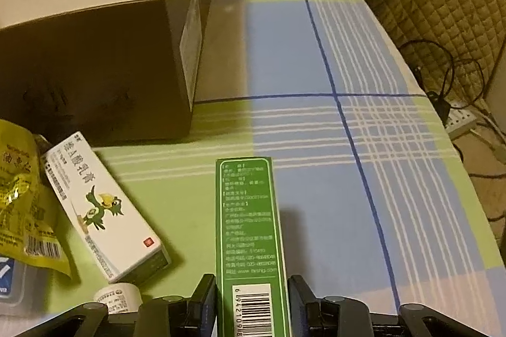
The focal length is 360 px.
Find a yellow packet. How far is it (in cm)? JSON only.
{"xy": [13, 221], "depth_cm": 18.3}
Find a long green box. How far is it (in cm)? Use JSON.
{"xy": [254, 323], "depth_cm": 11.8}
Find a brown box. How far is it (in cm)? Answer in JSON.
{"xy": [80, 30], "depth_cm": 18.1}
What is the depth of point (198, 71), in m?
0.32
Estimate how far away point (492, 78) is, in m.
0.73
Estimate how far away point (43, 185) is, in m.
0.23
